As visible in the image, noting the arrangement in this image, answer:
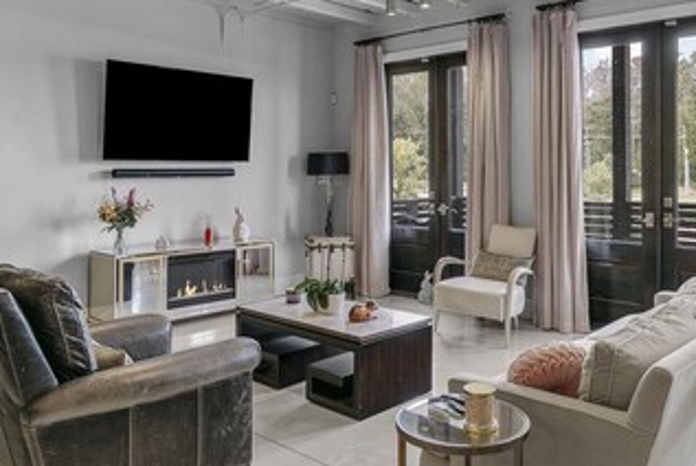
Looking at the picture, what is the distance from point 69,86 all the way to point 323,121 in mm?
2954

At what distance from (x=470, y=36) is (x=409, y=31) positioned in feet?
3.17

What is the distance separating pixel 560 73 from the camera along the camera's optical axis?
565 cm

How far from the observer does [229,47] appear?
7.04 m

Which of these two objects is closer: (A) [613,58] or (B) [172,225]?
(A) [613,58]

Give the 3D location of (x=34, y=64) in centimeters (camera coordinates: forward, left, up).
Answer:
(578, 264, 144)

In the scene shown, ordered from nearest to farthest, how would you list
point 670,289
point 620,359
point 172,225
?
1. point 620,359
2. point 670,289
3. point 172,225

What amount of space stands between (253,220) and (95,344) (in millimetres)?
4168

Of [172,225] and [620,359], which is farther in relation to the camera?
[172,225]

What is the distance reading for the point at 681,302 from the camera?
110 inches

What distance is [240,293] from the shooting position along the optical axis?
271 inches

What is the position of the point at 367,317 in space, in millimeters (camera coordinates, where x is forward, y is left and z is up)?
(4268, -141, -522)

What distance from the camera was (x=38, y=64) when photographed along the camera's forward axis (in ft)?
19.0

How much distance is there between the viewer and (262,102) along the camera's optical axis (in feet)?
24.2

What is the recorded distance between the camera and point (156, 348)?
12.1 ft

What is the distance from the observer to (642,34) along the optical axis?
17.5ft

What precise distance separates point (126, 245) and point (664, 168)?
483cm

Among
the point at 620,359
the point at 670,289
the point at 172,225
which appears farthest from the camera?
the point at 172,225

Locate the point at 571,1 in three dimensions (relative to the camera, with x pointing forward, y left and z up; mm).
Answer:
(5594, -2004, 2070)

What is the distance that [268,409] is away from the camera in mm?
4181

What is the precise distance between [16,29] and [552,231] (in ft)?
16.0

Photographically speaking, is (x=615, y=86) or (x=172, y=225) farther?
(x=172, y=225)

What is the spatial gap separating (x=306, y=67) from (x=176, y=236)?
250 cm
